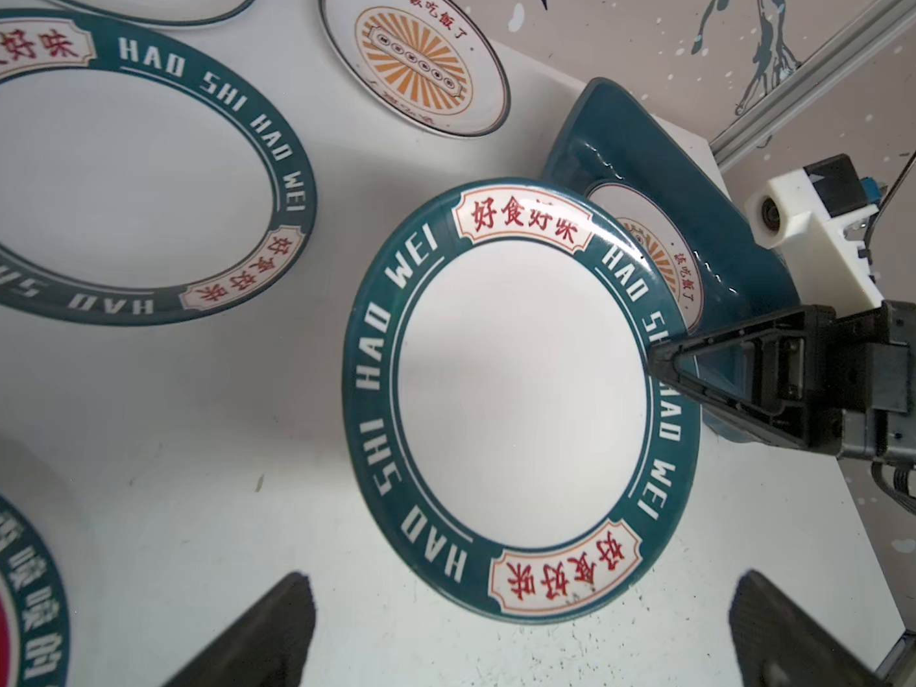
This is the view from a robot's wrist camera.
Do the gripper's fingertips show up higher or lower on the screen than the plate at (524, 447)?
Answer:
lower
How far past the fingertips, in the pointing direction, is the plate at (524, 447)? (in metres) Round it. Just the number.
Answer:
0.09
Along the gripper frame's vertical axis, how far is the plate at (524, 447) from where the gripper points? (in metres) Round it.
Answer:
0.04 down
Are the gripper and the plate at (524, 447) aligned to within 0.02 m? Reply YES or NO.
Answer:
NO
